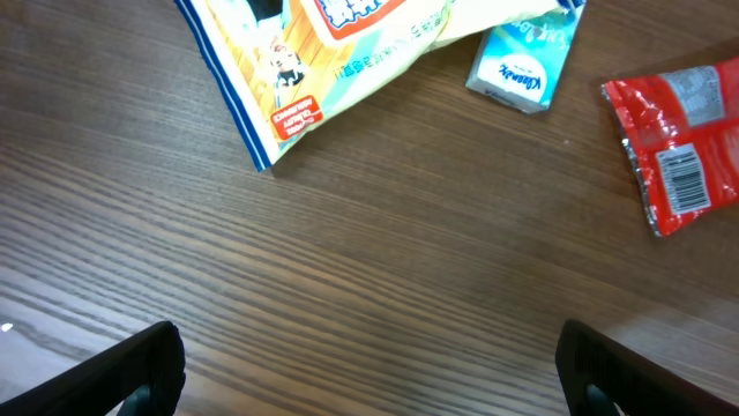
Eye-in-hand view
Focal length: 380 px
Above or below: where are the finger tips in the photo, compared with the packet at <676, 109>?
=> below
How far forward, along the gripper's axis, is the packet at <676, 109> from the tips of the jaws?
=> 19.0 cm
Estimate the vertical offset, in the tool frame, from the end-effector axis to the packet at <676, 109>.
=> up 2.1 cm
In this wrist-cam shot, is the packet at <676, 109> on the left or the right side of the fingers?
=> right
